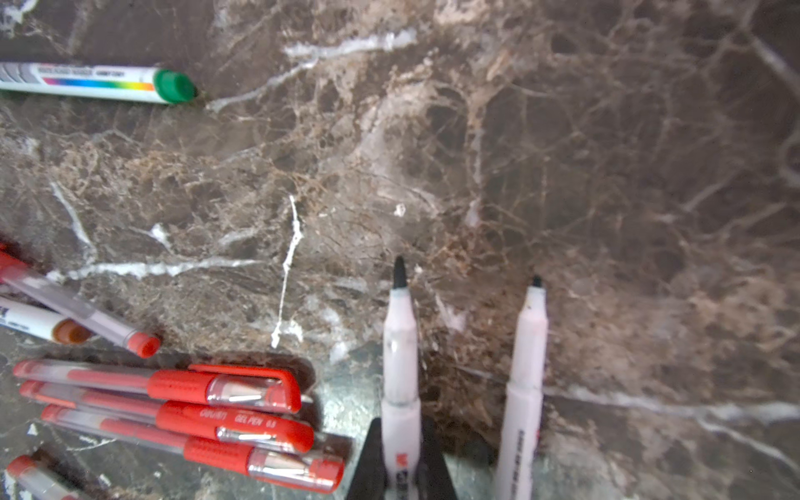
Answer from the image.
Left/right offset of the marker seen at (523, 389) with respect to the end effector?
Right by 1.5 in
